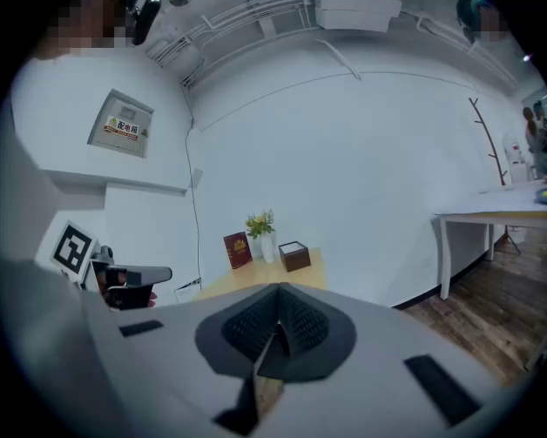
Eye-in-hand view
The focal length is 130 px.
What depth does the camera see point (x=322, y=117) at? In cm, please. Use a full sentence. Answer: Relative to the camera, point (x=322, y=117) sits at a depth of 84 cm.
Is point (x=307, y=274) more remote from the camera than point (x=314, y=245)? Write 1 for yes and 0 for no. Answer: 0
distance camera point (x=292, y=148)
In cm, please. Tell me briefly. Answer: In camera coordinates, point (x=292, y=148) has a depth of 91 cm.
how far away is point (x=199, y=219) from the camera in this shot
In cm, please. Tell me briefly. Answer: The camera depth at point (x=199, y=219) is 117 cm.
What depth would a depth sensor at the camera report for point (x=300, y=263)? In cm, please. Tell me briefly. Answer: The image puts point (x=300, y=263) at a depth of 62 cm.
